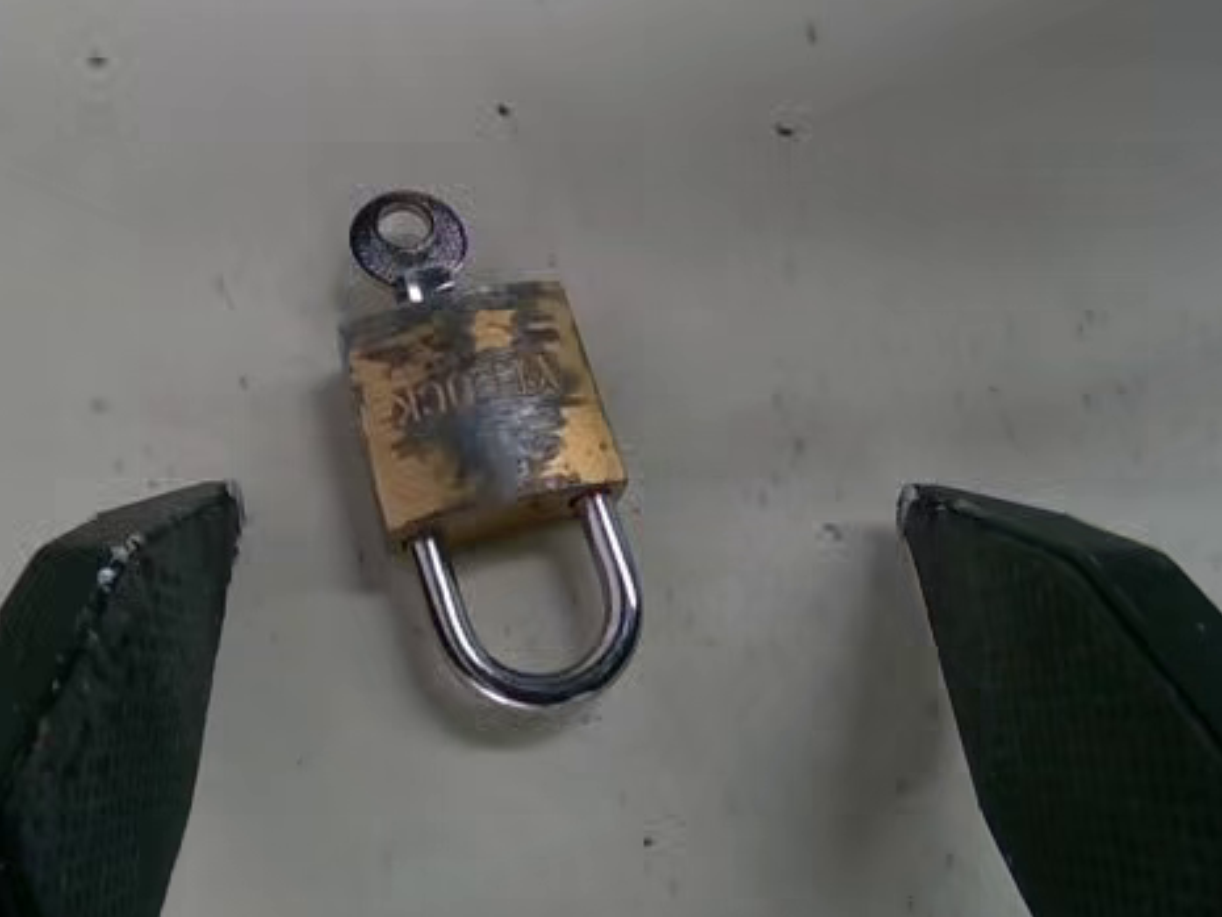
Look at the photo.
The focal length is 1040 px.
The padlock is roughly 0.9 inches across.
The padlock has a depth from the camera of 3.9 inches.
